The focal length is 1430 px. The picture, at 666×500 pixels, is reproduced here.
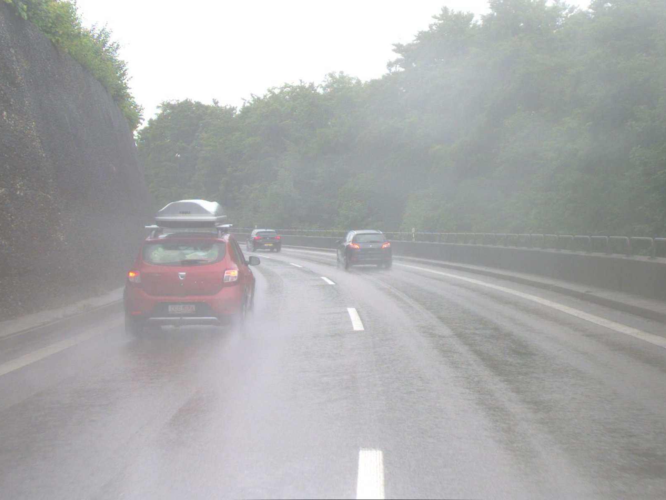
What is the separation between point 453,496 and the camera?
26.9ft

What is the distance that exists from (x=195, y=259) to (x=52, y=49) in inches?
627

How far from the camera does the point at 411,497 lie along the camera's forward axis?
814cm

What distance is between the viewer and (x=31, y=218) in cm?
2495

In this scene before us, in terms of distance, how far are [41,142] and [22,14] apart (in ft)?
12.4

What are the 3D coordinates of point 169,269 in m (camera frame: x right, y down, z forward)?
(-2.16, 0.26, 18.85)

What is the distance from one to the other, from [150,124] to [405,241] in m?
21.1

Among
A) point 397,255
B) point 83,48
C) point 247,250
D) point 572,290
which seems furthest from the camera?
point 397,255

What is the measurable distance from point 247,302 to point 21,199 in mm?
7422

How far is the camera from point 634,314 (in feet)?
81.3

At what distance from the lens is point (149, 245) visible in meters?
19.0

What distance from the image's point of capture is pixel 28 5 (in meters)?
30.5

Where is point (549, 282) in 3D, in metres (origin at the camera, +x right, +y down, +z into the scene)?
(5.37, 0.80, 35.34)

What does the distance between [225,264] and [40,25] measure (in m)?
15.2

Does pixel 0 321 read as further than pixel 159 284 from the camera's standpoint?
Yes

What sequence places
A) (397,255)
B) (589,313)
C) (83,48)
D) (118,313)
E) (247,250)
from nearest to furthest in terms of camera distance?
(118,313), (247,250), (589,313), (83,48), (397,255)

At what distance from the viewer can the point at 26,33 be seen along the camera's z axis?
99.8ft

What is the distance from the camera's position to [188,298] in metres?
18.8

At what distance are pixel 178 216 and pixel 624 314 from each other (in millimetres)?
9257

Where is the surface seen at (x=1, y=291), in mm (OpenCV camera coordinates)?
(-4980, 617, 21442)

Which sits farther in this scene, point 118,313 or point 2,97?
point 2,97

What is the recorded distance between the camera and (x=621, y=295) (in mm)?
27513
